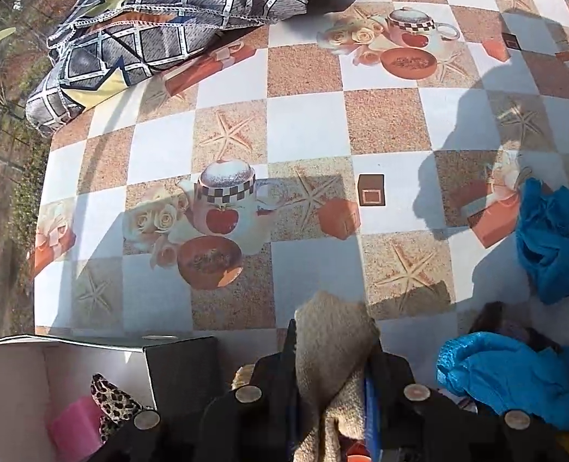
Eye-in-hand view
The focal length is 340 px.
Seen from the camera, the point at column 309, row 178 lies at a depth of 255 mm.
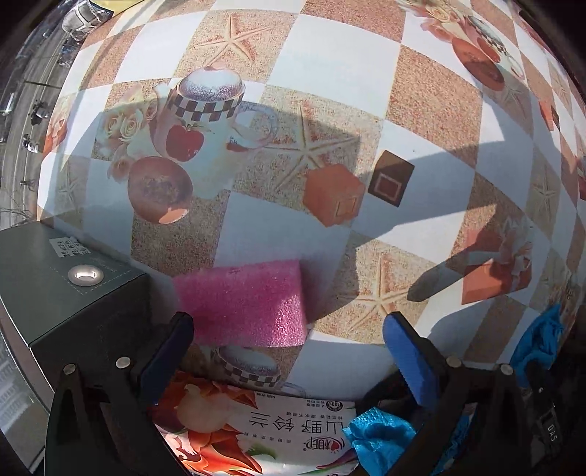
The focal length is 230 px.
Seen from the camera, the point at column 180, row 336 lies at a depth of 92 mm.
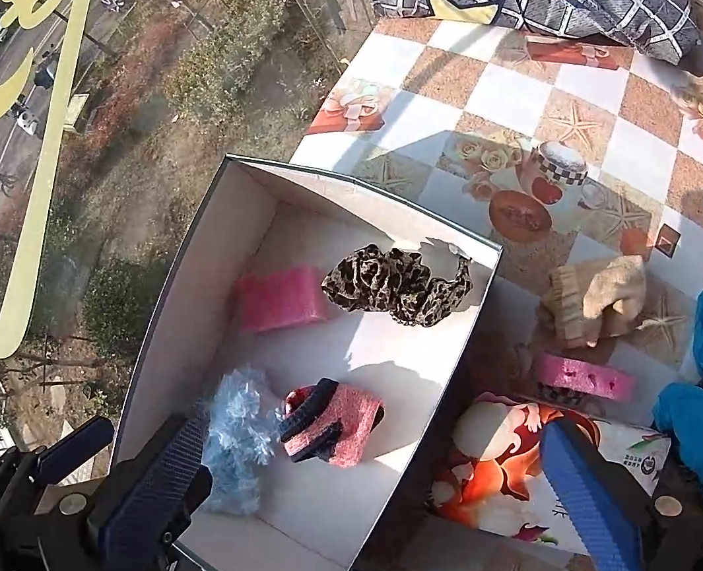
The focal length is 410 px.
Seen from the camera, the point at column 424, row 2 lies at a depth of 333 mm.
